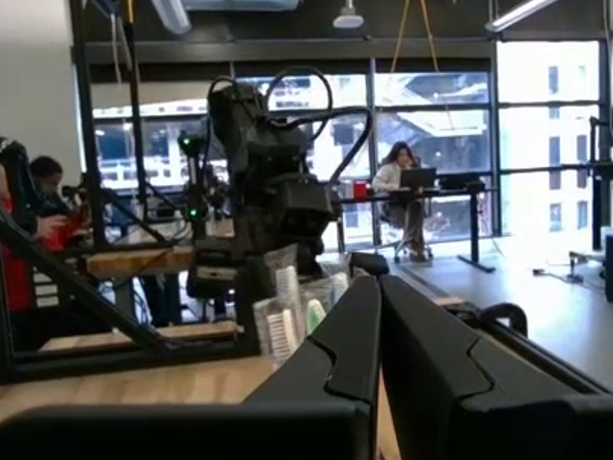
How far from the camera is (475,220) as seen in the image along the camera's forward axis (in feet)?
14.693

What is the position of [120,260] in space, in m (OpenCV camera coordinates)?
(-0.620, 0.101, 1.705)

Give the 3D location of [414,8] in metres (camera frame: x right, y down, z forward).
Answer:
(1.026, -2.084, 4.523)

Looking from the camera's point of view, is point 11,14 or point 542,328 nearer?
point 542,328

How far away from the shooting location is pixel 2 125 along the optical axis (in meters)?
3.581

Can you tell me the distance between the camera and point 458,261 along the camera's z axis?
14.290 feet

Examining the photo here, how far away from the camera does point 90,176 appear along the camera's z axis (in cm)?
191.4

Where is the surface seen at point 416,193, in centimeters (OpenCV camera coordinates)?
(94.2, -31.1, 415.2)

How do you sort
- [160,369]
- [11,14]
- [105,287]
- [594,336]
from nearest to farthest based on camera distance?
[160,369]
[105,287]
[594,336]
[11,14]

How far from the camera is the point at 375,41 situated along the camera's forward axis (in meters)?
4.528

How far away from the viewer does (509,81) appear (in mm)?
4690

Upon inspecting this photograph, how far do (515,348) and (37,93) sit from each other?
3790 millimetres

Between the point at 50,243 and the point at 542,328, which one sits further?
the point at 542,328

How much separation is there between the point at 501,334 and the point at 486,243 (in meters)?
4.313

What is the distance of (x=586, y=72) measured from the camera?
15.420ft

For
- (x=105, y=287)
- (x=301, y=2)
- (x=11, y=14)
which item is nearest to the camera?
(x=105, y=287)

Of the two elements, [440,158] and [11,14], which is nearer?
[11,14]

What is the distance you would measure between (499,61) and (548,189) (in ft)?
4.495

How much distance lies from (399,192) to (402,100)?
106.4 centimetres

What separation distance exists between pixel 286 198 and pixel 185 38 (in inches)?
174.91

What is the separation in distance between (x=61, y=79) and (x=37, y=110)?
0.903ft

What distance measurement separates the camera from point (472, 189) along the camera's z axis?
4.451 meters

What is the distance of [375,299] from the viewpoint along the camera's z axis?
9.1 cm
